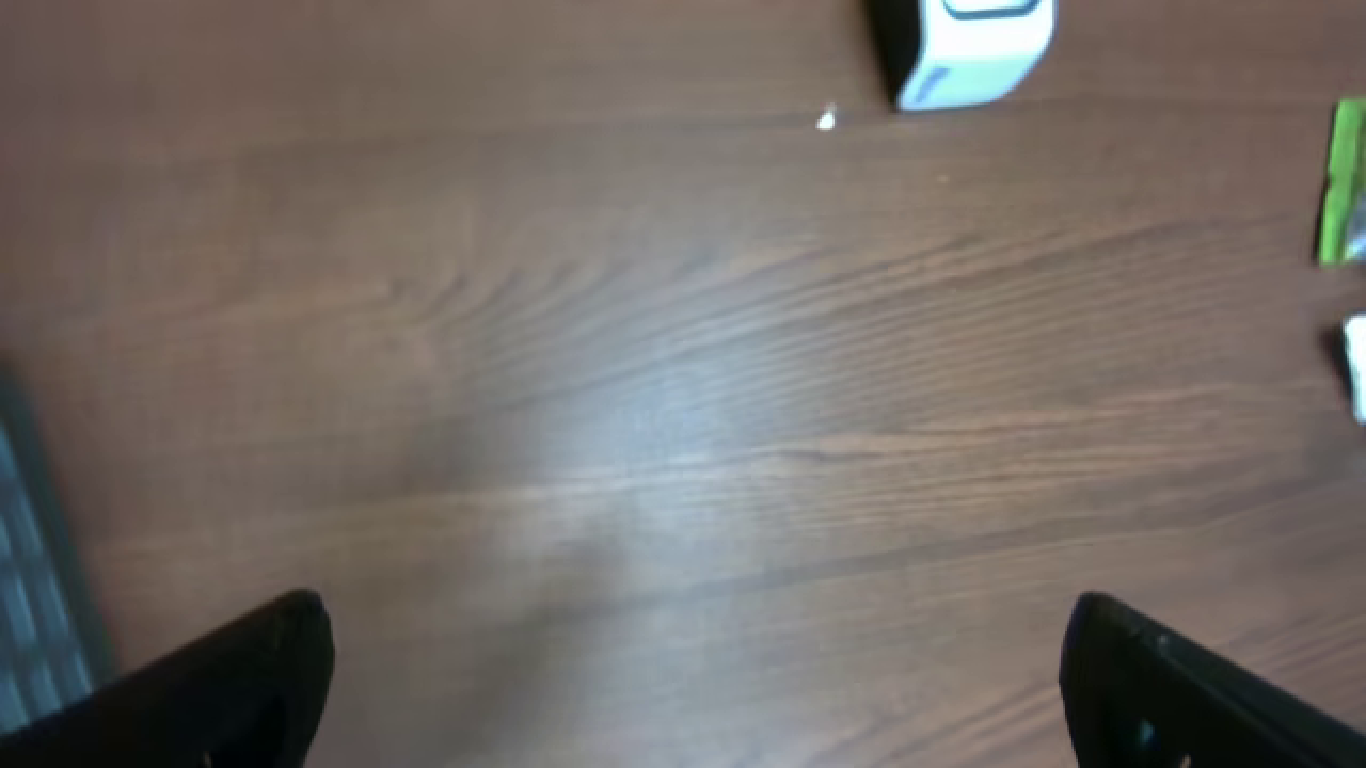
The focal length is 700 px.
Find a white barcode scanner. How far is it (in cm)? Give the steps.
Pixel: (961, 45)
Endpoints: (882, 55), (1040, 55)
Apparent span = 1040 - 882 = 158 px
Actual span ≈ 9.6 cm
Depth = focal length × actual span / apparent span = 700 × 9.6 / 158 = 42.5 cm
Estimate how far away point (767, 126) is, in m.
0.446
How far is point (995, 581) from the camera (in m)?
0.425
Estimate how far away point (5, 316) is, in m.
0.350
